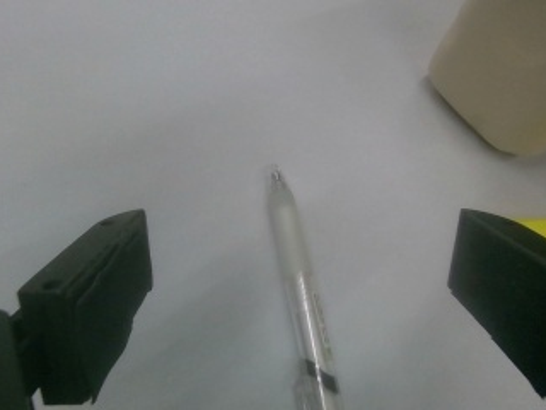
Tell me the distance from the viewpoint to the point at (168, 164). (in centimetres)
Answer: 16.8 centimetres
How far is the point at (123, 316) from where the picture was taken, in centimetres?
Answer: 7.8 centimetres
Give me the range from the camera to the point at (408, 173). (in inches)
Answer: 7.5 inches
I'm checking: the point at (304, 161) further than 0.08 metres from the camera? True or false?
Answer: true
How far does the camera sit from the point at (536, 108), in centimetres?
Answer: 17.4 centimetres
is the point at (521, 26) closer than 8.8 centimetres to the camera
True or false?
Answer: false
